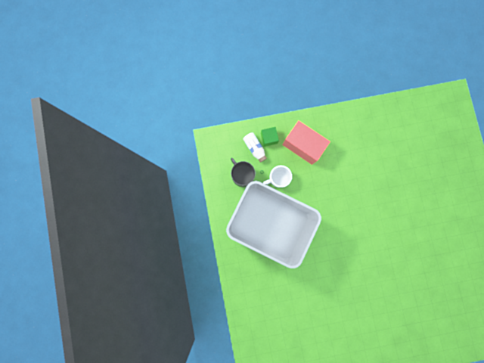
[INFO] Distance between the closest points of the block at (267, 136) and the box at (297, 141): 0.017 m
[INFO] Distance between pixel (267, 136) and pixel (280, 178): 0.162 m
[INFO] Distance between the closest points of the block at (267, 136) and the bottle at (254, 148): 0.009 m
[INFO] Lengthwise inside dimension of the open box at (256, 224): 0.238 m
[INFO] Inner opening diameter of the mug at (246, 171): 0.081 m
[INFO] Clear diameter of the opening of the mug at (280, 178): 0.069 m
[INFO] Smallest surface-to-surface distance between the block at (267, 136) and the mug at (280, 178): 0.089 m
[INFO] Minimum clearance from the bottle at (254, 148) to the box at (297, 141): 0.073 m
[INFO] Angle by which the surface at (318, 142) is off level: 0°
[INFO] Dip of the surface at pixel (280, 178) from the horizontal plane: 0°
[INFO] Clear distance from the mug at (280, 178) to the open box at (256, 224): 0.014 m
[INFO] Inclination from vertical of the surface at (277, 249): 89°
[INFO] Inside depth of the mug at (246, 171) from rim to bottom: 0.081 m
